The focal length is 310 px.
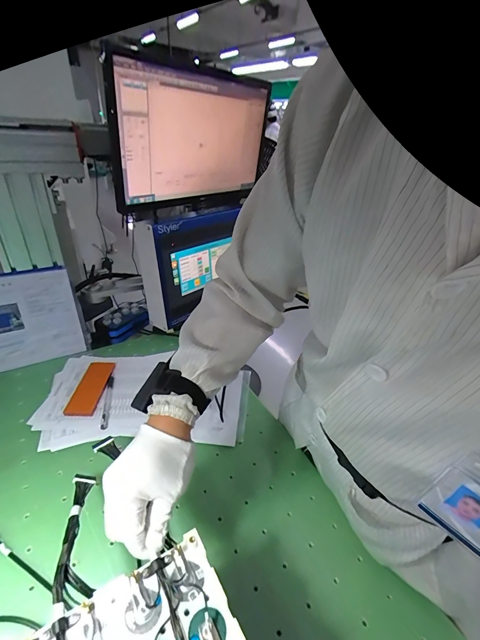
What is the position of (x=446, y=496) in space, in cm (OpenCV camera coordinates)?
(15.6, 13.4, 23.4)

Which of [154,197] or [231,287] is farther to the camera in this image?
[154,197]

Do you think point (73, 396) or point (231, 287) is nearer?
point (231, 287)

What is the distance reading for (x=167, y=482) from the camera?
12.33 inches

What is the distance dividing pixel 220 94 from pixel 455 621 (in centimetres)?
99.6

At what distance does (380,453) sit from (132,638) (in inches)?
10.76

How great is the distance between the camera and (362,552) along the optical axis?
463 millimetres

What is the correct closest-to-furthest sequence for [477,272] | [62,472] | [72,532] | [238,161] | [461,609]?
[477,272], [72,532], [461,609], [62,472], [238,161]

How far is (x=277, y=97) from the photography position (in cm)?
87.3

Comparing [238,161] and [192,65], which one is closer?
[192,65]

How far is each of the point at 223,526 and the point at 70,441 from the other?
319 millimetres

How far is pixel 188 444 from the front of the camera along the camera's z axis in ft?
1.11

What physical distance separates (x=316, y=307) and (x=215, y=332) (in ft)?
0.45

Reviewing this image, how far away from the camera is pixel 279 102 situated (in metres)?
0.89

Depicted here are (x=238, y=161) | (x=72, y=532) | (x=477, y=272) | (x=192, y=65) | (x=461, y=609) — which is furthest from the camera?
(x=238, y=161)

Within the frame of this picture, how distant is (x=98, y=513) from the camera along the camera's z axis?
1.567 ft

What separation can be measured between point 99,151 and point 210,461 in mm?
649

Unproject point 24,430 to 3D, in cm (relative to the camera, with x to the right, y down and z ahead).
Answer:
(-40.7, 20.9, 58.5)

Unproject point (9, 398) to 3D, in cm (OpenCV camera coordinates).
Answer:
(-48.6, 16.5, 65.3)

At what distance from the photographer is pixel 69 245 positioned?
1000mm

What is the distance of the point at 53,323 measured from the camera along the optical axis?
2.426ft

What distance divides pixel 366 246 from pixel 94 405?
1.960 ft

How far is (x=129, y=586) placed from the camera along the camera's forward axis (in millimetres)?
293
